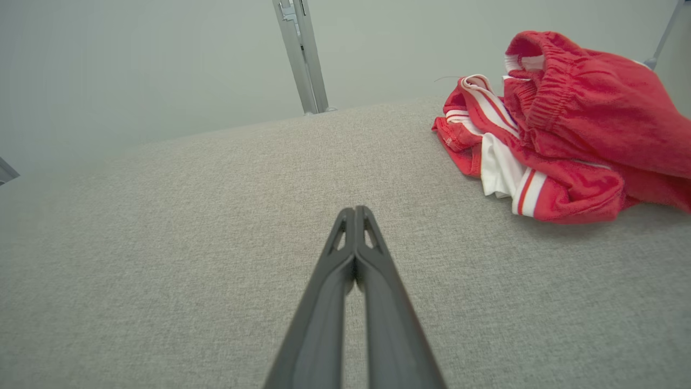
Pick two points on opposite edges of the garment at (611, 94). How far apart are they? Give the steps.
Physical size ≈ 6.9 cm
Edges: (587, 161), (625, 58)
Apparent size = √((625 - 587)² + (161 - 58)²) = 110 px
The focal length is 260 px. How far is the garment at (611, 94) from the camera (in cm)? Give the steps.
Depth = focal length × physical size / apparent size = 260 × 6.9 / 110 = 16.3 cm
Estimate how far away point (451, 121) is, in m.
0.279
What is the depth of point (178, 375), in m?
0.150
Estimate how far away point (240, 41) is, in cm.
60.7
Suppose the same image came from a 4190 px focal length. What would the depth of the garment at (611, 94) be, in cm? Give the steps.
Depth = focal length × physical size / apparent size = 4190 × 6.9 / 110 = 262.8 cm
